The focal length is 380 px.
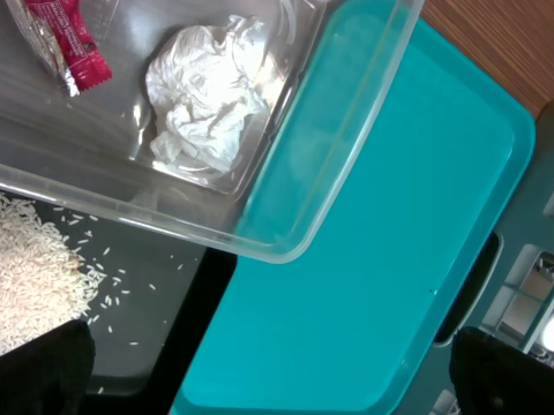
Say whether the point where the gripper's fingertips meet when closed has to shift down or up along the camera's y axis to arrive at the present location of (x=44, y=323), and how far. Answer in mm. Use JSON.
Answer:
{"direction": "down", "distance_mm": 50}

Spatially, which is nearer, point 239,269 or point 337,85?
point 337,85

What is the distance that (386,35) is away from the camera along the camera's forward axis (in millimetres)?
211

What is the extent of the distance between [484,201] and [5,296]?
47.0cm

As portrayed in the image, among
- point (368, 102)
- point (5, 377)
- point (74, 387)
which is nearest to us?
point (5, 377)

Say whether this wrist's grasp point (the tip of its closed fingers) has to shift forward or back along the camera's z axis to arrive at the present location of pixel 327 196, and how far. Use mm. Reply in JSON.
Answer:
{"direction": "forward", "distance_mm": 122}

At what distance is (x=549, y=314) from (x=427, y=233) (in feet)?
0.462

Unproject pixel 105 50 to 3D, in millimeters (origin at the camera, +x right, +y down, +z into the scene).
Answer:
(-108, -99, 234)

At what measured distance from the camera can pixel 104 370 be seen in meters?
0.303

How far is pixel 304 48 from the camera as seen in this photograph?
0.283 m

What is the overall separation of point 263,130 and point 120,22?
0.389ft

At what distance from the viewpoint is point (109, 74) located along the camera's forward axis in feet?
0.657

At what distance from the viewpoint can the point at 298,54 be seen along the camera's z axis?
0.283 m

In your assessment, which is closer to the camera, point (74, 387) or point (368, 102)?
point (74, 387)

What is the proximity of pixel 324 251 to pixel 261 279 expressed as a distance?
6.8 centimetres

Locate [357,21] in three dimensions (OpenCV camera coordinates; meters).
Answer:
(0.060, -0.140, 0.282)

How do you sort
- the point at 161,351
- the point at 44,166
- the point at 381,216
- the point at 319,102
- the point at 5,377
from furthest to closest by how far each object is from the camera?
the point at 381,216 > the point at 161,351 > the point at 319,102 > the point at 44,166 > the point at 5,377

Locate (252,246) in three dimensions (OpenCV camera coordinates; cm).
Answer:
(-1.4, 2.2, 20.9)

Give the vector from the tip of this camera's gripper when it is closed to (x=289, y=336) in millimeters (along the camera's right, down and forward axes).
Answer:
(14, 95, 281)

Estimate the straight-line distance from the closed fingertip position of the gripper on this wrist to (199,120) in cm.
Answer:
15.8

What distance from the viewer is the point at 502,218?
0.435m

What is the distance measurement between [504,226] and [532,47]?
0.196 meters

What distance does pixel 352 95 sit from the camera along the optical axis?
0.734 ft

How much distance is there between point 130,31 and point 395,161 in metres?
0.253

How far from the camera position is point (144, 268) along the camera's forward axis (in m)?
0.291

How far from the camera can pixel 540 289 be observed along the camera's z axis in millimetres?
391

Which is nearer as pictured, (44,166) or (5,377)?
(5,377)
